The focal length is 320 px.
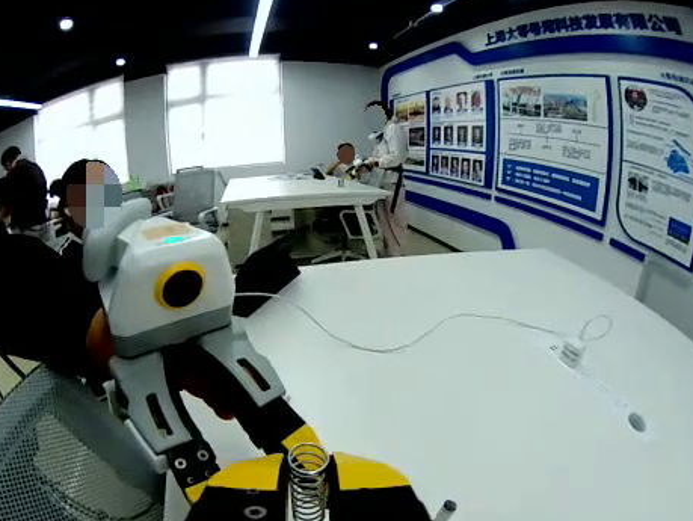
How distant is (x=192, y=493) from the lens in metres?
0.10

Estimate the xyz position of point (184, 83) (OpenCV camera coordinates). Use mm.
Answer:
(-2204, -2678, 3688)

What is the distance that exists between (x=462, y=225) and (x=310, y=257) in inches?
66.69

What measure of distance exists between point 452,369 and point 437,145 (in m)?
3.54

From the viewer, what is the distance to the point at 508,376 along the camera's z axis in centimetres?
39.6

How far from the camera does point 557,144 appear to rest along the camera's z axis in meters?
1.93

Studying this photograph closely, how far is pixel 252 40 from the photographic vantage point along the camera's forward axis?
3170 mm

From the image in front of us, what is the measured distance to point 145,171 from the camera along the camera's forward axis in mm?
3864

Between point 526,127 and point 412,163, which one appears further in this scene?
point 412,163

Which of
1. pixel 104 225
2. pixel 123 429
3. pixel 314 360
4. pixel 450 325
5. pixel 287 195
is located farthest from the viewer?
pixel 287 195

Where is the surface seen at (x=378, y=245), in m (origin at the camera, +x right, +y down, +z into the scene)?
(0.281, -0.136, 2.812)

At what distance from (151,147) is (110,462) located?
15.778 ft

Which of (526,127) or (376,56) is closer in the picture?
(526,127)

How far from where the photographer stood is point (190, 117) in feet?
12.69

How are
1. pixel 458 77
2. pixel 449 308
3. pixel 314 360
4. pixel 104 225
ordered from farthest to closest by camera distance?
pixel 458 77
pixel 449 308
pixel 314 360
pixel 104 225

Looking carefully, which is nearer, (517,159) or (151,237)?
(151,237)

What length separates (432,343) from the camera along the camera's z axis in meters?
0.47

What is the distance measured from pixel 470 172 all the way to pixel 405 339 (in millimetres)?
2980

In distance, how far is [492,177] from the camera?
107.29 inches

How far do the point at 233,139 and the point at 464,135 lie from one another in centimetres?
306.7

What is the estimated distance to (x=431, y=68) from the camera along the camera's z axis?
325.6 centimetres

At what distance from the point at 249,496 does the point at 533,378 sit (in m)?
0.46

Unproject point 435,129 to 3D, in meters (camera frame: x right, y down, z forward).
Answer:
(1.070, -1.567, 3.451)
